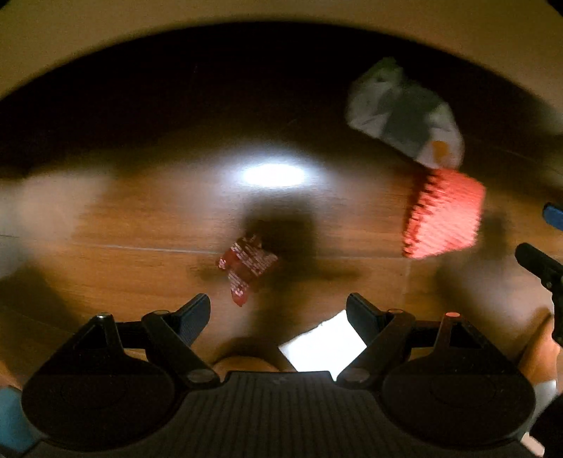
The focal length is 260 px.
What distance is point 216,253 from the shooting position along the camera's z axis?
0.787 feet

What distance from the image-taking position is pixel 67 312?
0.255 metres

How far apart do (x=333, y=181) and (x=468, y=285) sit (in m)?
0.215

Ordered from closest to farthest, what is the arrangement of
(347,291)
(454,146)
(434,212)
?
(454,146), (434,212), (347,291)

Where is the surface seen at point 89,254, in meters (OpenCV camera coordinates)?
(-0.209, 0.021, 0.236)

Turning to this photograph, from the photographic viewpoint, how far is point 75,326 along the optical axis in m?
0.261

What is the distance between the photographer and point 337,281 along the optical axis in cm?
25.0

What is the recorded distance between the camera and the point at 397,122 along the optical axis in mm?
197

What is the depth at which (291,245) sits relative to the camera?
0.790 ft

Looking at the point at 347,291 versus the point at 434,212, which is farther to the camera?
the point at 347,291

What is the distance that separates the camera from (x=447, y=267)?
252 mm

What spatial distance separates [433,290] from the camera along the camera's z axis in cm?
25.7

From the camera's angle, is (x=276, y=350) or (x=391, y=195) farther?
(x=276, y=350)

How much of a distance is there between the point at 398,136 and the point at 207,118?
0.556ft

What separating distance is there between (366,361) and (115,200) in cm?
25.7

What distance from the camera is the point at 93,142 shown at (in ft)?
0.685

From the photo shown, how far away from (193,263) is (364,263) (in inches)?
6.42

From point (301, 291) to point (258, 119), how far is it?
0.164m

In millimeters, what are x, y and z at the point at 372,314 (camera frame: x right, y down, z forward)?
(37, 31, 98)

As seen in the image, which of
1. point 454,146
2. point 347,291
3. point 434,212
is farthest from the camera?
point 347,291

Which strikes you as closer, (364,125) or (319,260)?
(364,125)

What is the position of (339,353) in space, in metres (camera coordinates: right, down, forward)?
(0.067, 0.132, 0.270)

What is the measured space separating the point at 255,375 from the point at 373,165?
0.698 feet
